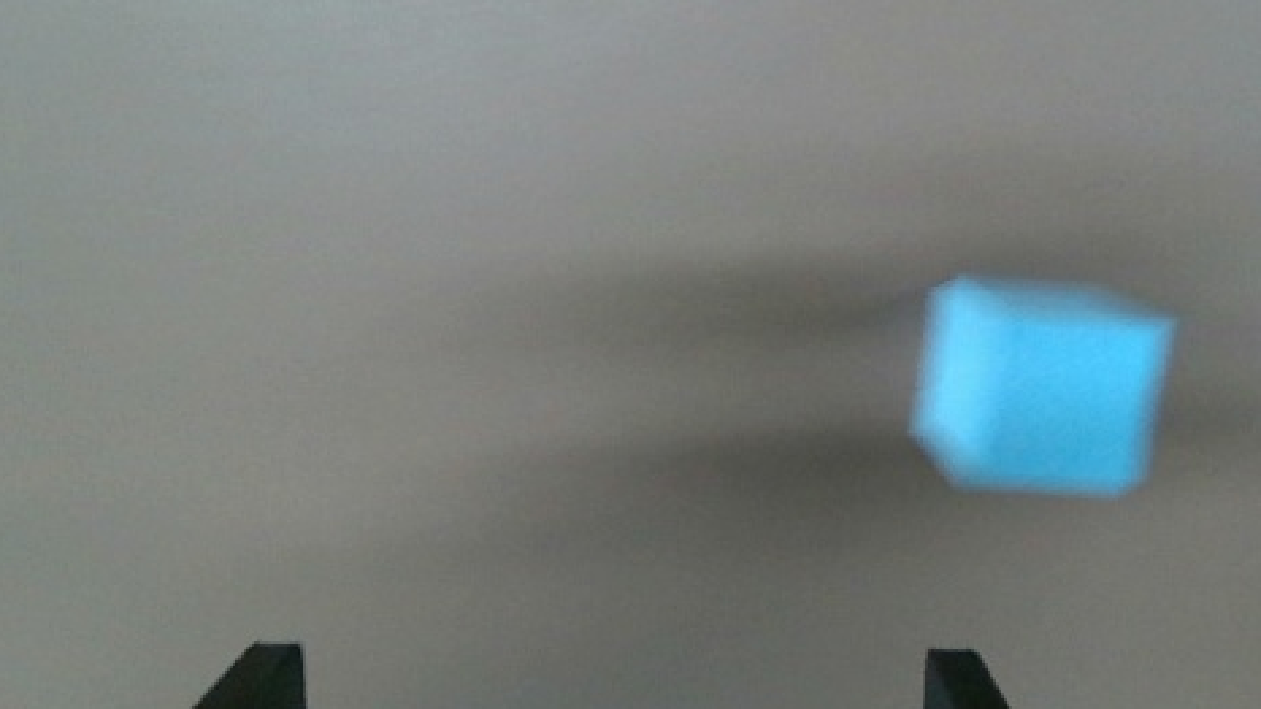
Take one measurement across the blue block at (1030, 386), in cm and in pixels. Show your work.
Physical span ~ 8.7 cm
Opposite edges: (921, 378), (1155, 397)
Span in pixels = sqrt((1155 - 921)**2 + (397 - 378)**2) = 235 px
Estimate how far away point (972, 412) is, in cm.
36.7
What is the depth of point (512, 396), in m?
0.409
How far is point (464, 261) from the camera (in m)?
0.397
